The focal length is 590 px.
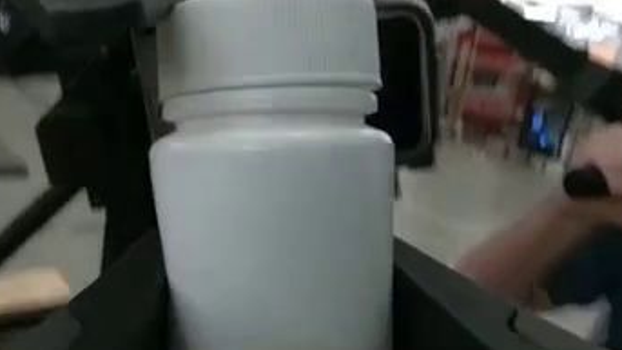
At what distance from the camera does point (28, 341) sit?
0.062 meters

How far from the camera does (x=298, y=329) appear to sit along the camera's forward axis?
0.265 ft

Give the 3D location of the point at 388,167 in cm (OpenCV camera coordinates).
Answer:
(1.1, -0.1, 9.0)

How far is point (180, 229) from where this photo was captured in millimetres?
84

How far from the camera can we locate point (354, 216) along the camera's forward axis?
8.4 centimetres

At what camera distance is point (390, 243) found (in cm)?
9.3

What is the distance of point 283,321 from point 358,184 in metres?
0.021

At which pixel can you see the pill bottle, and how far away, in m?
(272, 242), 0.079 m

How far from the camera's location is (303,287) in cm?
8.1

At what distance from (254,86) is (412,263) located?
0.037m

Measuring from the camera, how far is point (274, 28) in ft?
0.262

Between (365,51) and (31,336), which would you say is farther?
(365,51)

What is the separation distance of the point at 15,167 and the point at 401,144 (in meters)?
0.856

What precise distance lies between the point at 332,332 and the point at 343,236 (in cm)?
1.3

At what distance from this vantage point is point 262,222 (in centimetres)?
7.9

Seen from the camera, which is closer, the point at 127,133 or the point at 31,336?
the point at 31,336

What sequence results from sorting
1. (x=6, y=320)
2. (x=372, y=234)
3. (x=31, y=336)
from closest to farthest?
(x=31, y=336)
(x=372, y=234)
(x=6, y=320)

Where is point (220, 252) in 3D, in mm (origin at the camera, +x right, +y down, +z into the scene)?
(-13, 11, 80)
